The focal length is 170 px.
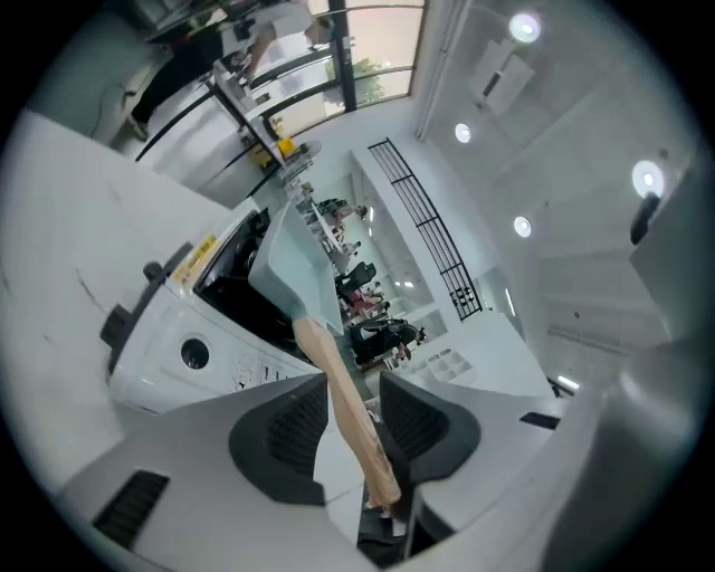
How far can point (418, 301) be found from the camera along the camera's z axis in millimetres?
4480

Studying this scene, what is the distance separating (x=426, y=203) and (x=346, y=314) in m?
3.436

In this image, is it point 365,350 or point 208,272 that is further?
point 365,350

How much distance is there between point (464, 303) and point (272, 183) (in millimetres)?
5367

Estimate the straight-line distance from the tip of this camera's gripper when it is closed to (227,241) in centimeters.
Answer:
20.9

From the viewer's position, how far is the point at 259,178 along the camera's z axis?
2452 millimetres

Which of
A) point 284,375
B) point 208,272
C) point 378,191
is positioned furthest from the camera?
point 378,191

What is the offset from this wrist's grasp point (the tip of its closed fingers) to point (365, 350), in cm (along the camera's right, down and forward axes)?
(16.0, 123.0, 311.8)

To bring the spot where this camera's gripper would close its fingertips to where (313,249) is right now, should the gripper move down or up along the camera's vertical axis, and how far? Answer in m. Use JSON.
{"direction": "up", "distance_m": 0.128}

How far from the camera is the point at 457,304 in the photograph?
402.6 centimetres

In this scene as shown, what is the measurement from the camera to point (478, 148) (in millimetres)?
2774

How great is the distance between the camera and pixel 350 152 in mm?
4017

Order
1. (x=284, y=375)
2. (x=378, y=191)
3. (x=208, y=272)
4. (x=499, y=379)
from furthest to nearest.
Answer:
(x=378, y=191), (x=499, y=379), (x=284, y=375), (x=208, y=272)

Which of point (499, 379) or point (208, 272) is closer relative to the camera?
point (208, 272)

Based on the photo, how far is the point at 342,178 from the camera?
4.790m

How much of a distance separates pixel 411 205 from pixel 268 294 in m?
4.633

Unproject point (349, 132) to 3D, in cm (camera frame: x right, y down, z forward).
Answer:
(-21.0, -389.1, 339.5)

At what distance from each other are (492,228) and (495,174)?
4.470 feet

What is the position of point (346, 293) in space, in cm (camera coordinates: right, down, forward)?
(-18.2, 12.8, 288.7)

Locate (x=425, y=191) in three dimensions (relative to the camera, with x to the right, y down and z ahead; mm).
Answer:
(1776, -2483, 3926)

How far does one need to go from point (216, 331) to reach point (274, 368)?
0.074m

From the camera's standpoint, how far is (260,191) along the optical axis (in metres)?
2.320

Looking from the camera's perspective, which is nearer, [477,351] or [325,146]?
[477,351]

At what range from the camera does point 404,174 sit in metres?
3.998

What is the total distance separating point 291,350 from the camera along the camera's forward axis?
207 millimetres

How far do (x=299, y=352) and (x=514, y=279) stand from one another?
17.682 ft

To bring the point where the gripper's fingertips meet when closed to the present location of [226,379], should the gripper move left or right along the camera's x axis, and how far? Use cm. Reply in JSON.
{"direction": "left", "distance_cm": 11.2}
